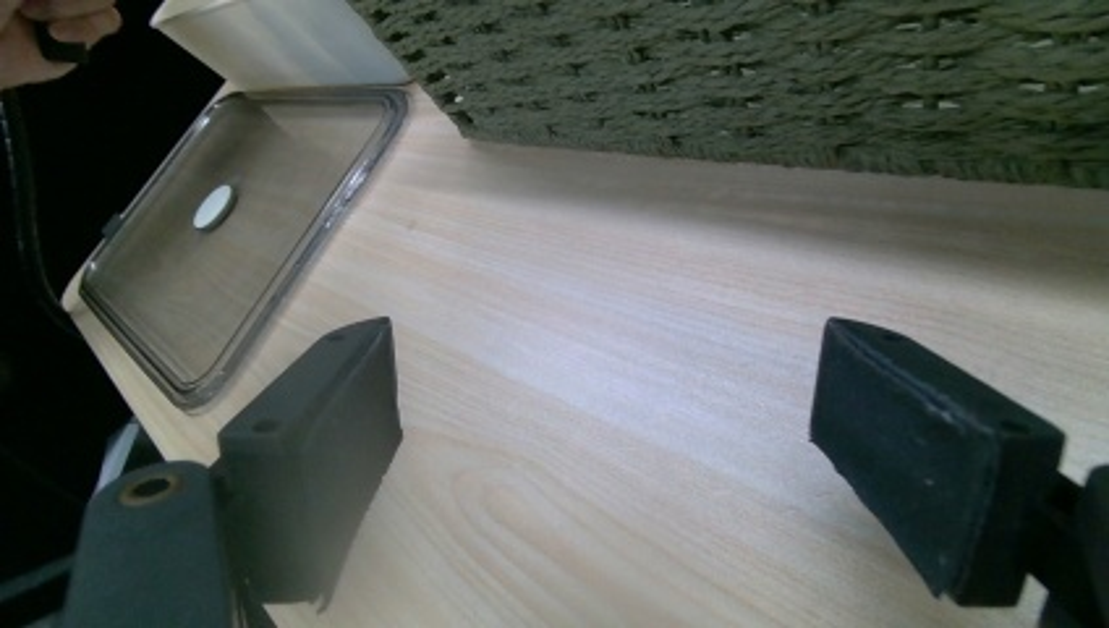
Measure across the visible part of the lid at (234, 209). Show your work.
Actual span ~ 20.5 cm
Edge pixels: (133, 355), (317, 90)
Span in pixels = sqrt((317 - 133)**2 + (355 - 90)**2) = 323 px
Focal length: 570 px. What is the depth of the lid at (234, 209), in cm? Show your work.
Distance = focal length * actual span / span in pixels = 570 * 20.5 / 323 = 36.2 cm
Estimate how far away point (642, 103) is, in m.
0.18
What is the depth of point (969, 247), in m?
0.13
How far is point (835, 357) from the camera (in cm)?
9.2
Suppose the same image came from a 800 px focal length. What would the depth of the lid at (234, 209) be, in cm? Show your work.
Distance = focal length * actual span / span in pixels = 800 * 20.5 / 323 = 50.8 cm
